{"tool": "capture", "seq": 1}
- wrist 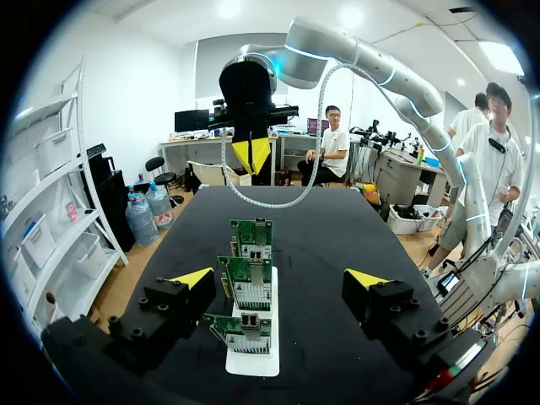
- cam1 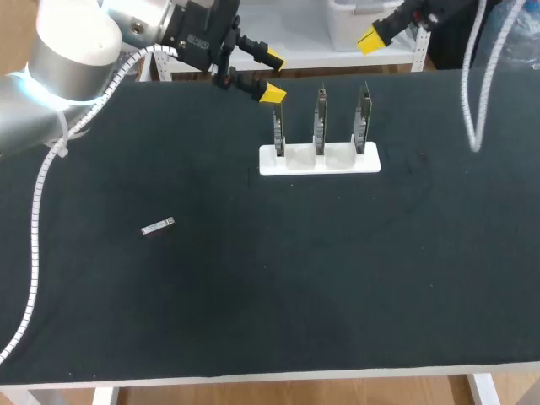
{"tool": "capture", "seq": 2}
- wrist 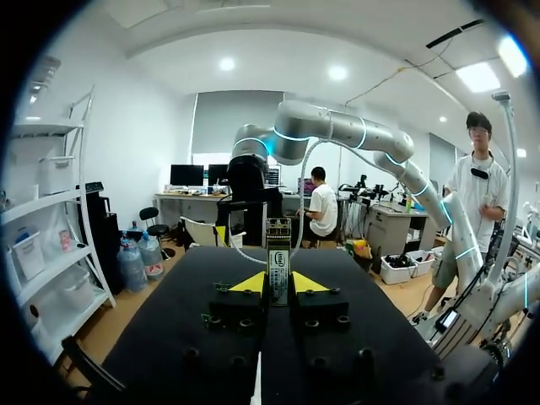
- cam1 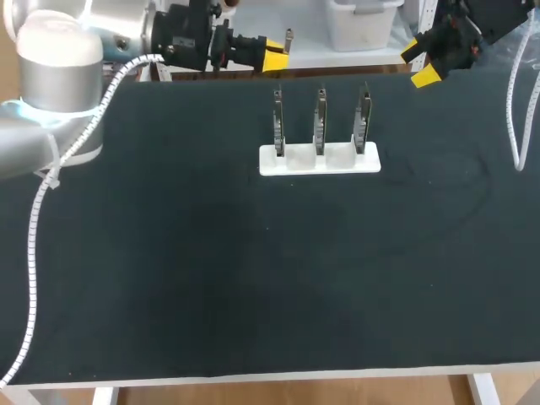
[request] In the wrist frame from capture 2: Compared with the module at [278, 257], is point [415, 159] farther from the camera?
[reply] yep
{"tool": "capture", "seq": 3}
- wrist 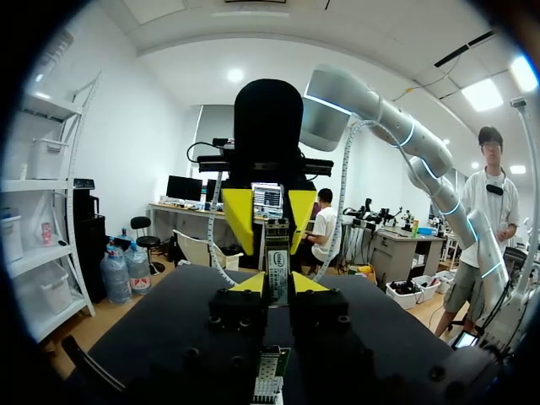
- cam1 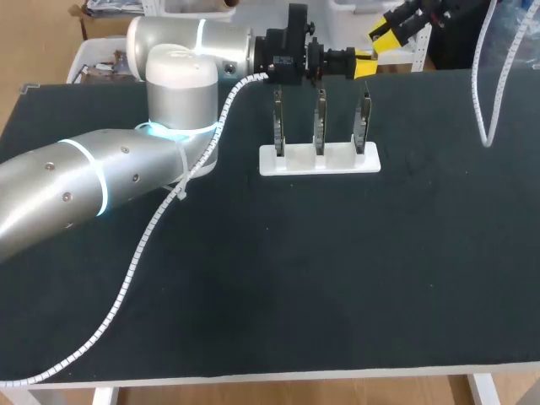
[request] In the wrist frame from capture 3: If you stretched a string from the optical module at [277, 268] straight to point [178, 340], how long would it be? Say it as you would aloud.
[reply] twenty-nine centimetres
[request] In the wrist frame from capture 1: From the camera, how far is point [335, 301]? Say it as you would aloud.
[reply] twenty-nine centimetres
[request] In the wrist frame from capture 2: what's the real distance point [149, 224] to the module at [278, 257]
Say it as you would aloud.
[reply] two hundred seventy-three centimetres
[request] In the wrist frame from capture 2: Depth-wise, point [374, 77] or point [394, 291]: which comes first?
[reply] point [394, 291]
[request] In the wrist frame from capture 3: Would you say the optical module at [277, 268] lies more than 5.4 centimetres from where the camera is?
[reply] yep
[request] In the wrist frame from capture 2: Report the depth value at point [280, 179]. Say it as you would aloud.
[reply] three hundred three centimetres
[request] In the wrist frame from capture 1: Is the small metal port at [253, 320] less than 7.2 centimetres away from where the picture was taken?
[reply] nope
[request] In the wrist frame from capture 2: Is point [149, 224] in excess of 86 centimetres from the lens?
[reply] yep
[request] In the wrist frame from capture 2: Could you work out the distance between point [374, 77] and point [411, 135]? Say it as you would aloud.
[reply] one hundred ninety-one centimetres
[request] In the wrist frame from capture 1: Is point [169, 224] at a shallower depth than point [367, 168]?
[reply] yep
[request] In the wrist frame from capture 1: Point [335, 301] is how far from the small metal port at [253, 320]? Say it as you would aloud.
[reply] twenty-three centimetres
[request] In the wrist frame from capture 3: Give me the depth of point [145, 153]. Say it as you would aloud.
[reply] one hundred ninety-three centimetres
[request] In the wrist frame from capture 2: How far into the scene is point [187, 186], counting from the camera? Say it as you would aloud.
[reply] two hundred seventy-four centimetres
